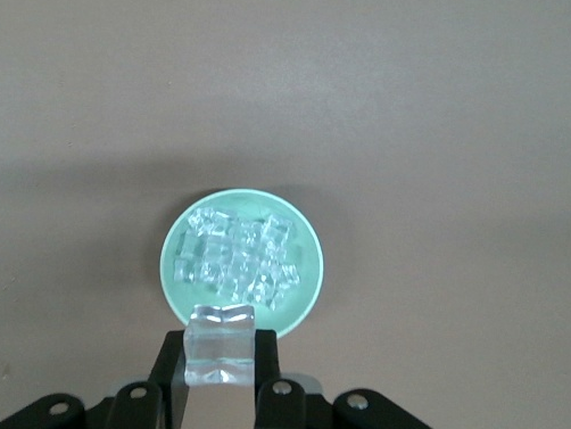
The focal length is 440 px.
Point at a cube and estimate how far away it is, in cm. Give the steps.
Pixel: (221, 343)
Opposite edges: (183, 345), (254, 345)
Size in pixels = 254 - 183 = 71 px
True size ≈ 2.3 cm
Distance = focal length · true size / size in pixels = 440 · 2.3 / 71 = 14.3 cm
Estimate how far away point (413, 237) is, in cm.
41.7
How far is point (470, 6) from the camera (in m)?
0.39
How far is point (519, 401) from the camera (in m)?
0.45
